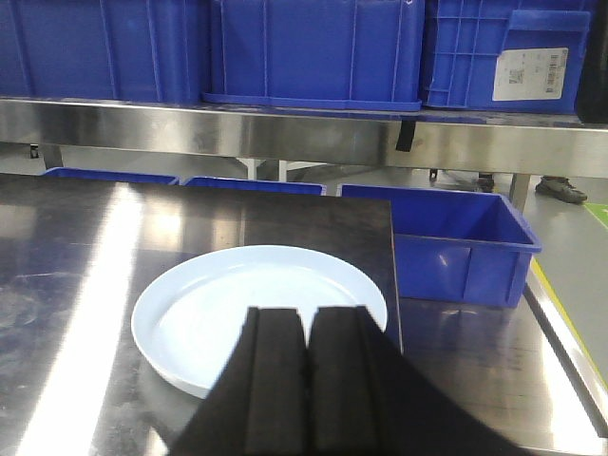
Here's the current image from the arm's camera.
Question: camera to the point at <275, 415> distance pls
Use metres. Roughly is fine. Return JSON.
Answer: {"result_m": 0.08}

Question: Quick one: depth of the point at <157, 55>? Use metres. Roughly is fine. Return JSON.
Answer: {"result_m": 0.65}

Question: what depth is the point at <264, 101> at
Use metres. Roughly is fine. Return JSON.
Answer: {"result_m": 0.75}

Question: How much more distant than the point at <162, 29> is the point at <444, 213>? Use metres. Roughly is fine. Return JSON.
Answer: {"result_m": 0.65}

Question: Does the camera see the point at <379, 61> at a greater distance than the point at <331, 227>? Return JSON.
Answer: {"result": true}

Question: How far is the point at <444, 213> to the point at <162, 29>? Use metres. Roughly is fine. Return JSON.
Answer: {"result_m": 0.91}

